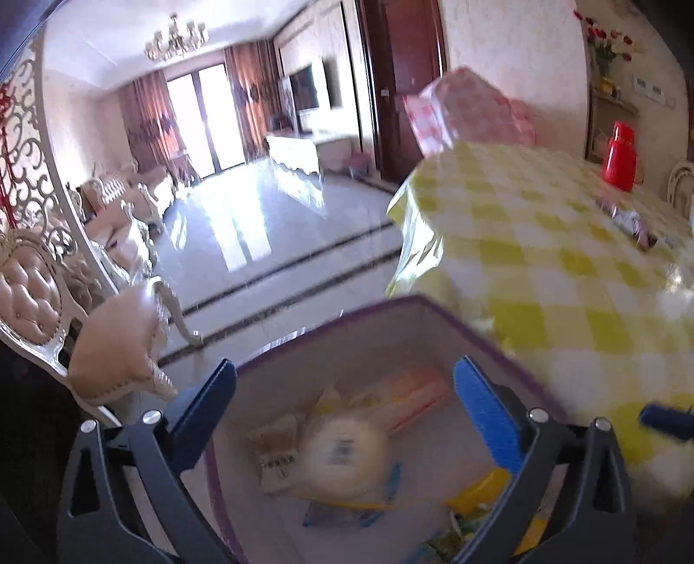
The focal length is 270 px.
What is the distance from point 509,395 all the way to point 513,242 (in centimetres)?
28.3

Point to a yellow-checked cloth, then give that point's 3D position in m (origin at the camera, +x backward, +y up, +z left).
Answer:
(542,243), at (-0.284, 0.055, -0.263)

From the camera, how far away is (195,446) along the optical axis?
64 mm

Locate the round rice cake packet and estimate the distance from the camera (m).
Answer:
[343, 451], 0.191 m

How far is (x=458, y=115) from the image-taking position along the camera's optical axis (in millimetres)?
1020

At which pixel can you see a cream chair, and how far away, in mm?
[122,343], 610 mm

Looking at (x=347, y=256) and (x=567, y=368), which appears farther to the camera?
(x=347, y=256)

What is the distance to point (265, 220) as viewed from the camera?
234.6cm

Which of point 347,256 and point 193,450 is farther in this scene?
point 347,256

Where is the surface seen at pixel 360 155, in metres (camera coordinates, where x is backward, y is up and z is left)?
(-2.809, 1.488, -0.167)

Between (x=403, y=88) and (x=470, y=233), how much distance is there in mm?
2352

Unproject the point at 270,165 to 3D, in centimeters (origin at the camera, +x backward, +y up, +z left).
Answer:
(-404.7, 201.1, 126.1)

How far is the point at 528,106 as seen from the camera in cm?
101.2

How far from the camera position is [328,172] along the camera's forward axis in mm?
3075

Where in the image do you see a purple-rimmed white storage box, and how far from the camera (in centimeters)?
[330, 326], 25.9 centimeters

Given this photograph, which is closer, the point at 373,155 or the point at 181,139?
the point at 373,155

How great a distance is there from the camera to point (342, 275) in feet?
5.22

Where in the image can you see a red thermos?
[620, 156]

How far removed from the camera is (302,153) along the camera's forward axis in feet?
9.99

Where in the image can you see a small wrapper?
[629, 221]

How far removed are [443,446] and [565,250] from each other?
29.2 centimetres

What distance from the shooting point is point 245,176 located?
3748mm

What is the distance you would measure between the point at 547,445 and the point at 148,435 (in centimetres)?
11.1
